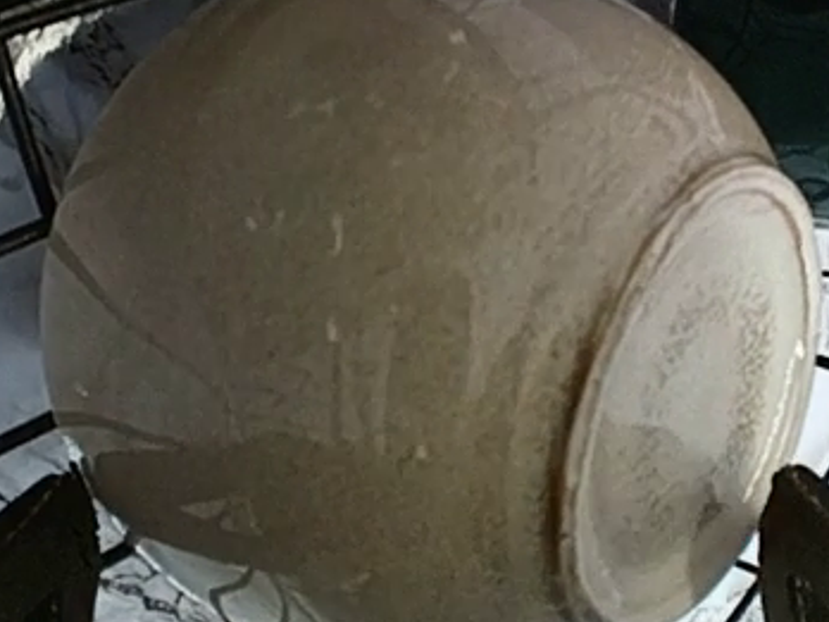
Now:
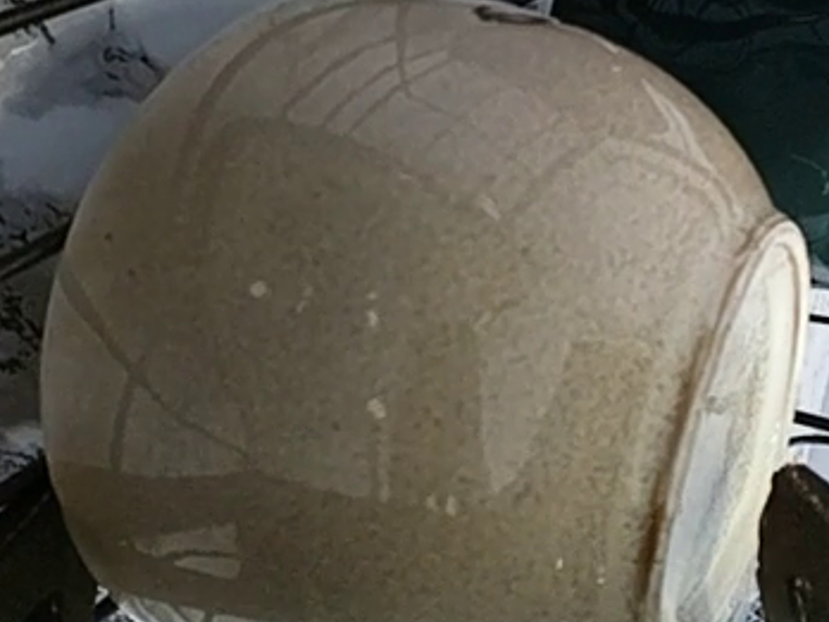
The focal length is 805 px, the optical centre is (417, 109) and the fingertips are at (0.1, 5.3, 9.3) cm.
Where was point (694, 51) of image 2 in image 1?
[797, 18]
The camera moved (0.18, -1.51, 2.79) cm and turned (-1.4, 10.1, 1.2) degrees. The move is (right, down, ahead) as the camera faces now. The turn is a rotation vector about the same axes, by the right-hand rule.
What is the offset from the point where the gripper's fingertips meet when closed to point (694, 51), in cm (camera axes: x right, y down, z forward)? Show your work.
In image 1: (797, 18)
Lens distortion: too large to triangulate
Estimated depth ≈ 14.5 cm
Right of the camera ≈ 5.2 cm
Down from the camera ≈ -1.1 cm
From the fingertips = (right, down, depth) - fingertips = (5.2, -1.1, 14.5) - (0.1, 5.3, 9.3) = (5.1, -6.4, 5.2) cm
Would closing now pinch that exact spot? no
